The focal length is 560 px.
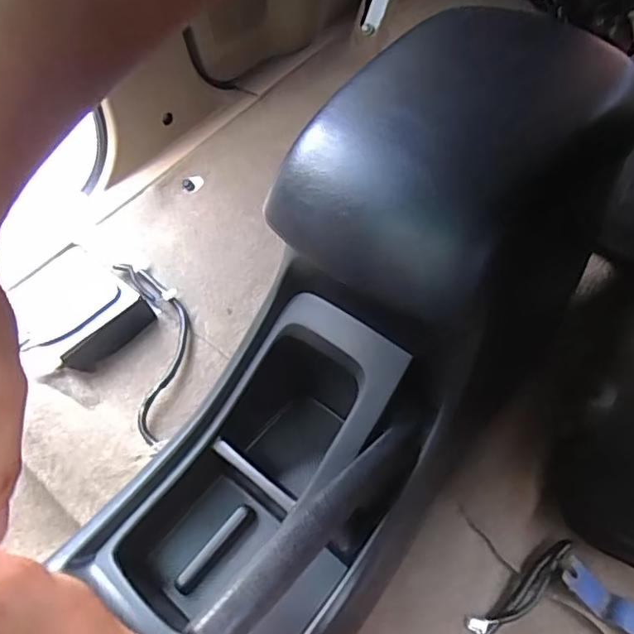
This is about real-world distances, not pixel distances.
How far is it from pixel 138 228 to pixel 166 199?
0.080 m

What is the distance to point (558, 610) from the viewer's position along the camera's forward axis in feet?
1.858

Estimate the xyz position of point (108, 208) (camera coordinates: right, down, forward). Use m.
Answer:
(-0.358, -0.188, 0.980)

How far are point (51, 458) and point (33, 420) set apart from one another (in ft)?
0.188

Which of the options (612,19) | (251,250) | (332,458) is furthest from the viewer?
(251,250)

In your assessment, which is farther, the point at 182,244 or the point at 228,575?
the point at 182,244

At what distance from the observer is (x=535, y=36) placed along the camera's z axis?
1.264 ft

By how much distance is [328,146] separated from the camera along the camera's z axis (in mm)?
380

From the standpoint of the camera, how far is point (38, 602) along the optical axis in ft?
0.781

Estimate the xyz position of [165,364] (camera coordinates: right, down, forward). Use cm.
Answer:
(-21.6, 6.7, 80.6)

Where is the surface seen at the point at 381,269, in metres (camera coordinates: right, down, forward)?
(0.042, -0.031, 0.360)

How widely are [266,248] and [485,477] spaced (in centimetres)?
50.3

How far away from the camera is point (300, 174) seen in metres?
0.388

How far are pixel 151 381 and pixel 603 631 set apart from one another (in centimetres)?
61.8

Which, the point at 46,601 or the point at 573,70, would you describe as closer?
the point at 46,601

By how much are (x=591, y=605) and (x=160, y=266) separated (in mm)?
726

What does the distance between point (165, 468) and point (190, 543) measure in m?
0.075

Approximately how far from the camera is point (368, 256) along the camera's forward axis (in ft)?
1.187

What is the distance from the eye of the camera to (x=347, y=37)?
41.01 inches

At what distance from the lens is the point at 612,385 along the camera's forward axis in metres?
0.686

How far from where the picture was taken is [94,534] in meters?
0.455

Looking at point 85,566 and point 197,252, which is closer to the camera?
point 85,566

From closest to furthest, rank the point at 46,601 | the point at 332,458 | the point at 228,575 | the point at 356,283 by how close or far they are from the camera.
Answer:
the point at 46,601 < the point at 356,283 < the point at 332,458 < the point at 228,575
